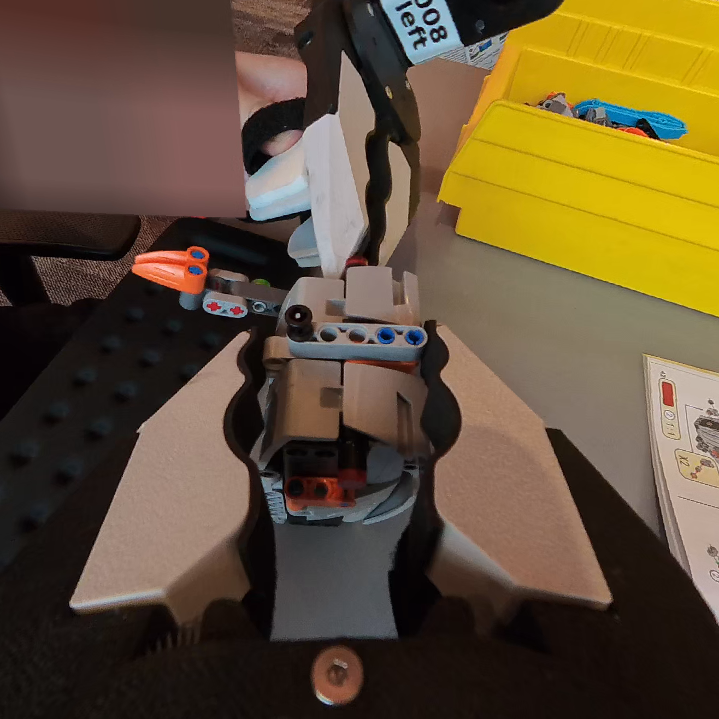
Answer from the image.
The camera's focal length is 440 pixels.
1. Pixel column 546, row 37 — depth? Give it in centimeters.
37.5 centimeters.
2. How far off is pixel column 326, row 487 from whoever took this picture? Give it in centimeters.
12.8 centimeters.
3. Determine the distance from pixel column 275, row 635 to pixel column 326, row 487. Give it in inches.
4.0 inches.
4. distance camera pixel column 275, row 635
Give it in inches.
7.3 inches.
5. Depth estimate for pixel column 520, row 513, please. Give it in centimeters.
7.4 centimeters.
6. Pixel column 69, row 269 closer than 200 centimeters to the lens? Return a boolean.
True
